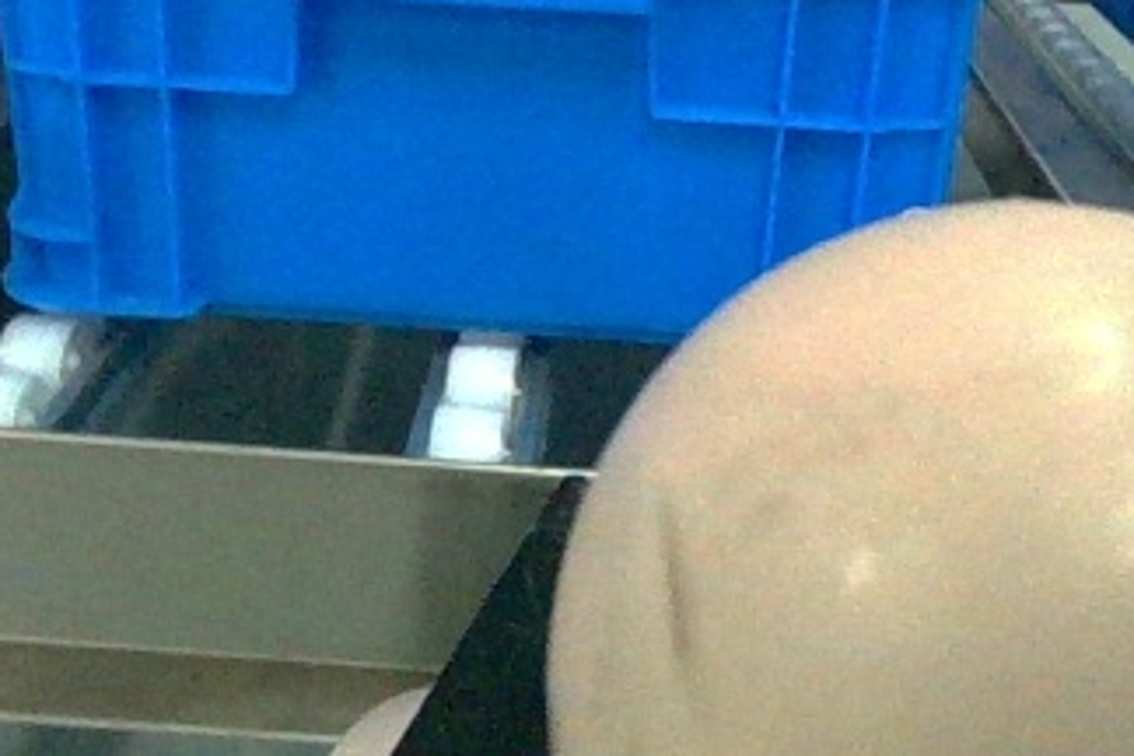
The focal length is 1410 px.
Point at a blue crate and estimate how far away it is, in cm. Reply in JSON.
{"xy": [617, 47], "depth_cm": 42.2}
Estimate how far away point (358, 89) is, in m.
0.432
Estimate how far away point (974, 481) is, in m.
0.073
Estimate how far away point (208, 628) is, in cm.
39.1
